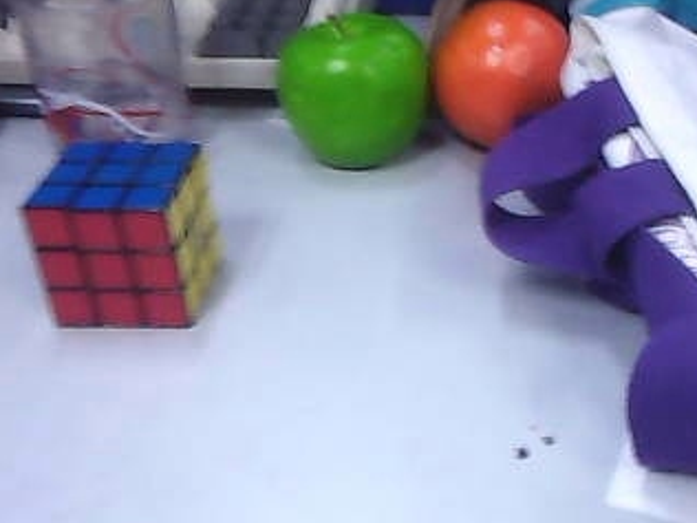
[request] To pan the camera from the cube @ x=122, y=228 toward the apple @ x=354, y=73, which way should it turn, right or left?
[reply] Right
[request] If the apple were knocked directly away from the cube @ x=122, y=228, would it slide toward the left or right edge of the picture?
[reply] Right
